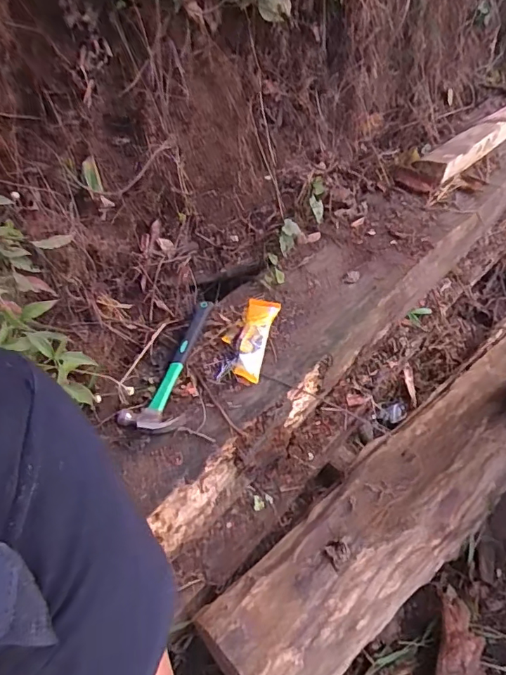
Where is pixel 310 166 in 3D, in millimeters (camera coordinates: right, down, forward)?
(138, -406, 1165)

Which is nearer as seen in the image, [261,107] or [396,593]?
[396,593]

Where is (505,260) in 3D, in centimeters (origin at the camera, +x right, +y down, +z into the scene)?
(75.3, -22.9, 145.9)

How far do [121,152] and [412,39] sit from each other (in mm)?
978

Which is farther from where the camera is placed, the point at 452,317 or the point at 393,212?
the point at 452,317

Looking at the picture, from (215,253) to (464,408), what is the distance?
0.567 m

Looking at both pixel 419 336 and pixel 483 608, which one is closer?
pixel 483 608

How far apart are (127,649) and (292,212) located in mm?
958

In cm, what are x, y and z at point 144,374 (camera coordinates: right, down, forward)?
(-17.9, 6.1, 80.6)

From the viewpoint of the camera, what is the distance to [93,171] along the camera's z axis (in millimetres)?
842

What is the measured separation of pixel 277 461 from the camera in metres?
0.846

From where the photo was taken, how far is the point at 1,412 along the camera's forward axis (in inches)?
7.20

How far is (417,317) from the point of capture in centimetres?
111.8

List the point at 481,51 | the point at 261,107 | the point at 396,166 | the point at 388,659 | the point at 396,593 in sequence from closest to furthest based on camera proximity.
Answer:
the point at 396,593 → the point at 388,659 → the point at 261,107 → the point at 396,166 → the point at 481,51

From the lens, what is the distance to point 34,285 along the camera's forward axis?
1.986 feet

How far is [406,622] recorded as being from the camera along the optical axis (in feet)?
2.705

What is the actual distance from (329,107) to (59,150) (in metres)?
0.728

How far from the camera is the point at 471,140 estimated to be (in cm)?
130.0

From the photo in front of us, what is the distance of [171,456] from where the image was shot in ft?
2.352

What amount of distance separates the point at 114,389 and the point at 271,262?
41.9 cm

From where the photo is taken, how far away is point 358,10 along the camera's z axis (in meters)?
1.162

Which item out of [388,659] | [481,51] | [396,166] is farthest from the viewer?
[481,51]

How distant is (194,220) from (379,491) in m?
0.597
